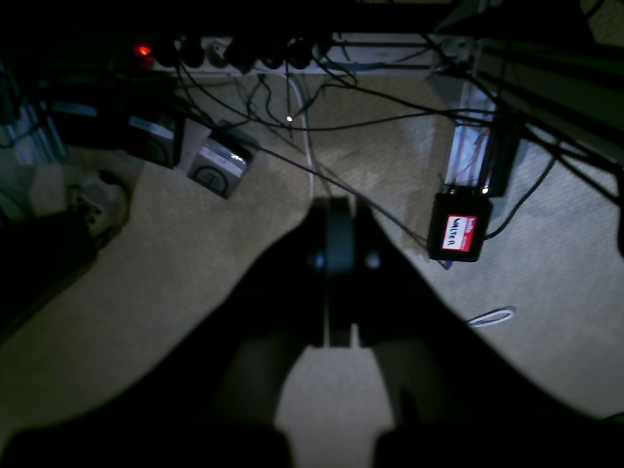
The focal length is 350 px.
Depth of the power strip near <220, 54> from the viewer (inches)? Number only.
19.3
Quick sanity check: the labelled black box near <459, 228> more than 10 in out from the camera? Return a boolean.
true
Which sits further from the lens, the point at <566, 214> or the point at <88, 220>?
point at <88, 220>
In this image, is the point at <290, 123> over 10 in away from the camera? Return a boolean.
true
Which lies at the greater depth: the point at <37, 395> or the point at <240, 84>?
point at <37, 395>
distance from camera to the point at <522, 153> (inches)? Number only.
21.8
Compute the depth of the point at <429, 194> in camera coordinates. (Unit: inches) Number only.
24.9
